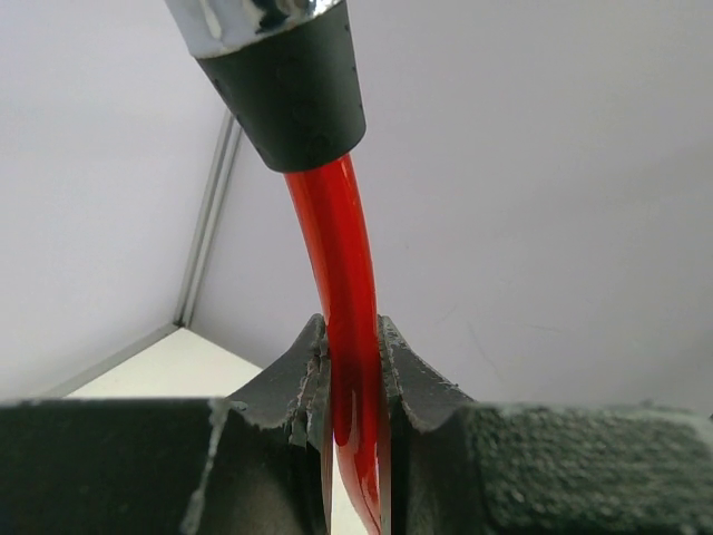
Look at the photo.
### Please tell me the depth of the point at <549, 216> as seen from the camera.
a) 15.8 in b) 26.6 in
b)

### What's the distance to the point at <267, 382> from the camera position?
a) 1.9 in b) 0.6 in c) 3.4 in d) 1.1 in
c)

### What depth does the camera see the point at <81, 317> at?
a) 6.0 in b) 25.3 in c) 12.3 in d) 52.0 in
b)

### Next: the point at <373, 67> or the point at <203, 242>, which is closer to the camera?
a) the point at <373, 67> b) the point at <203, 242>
a)

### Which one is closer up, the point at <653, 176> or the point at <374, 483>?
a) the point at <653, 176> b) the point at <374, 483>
b)

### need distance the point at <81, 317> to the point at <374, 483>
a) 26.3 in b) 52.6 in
a)

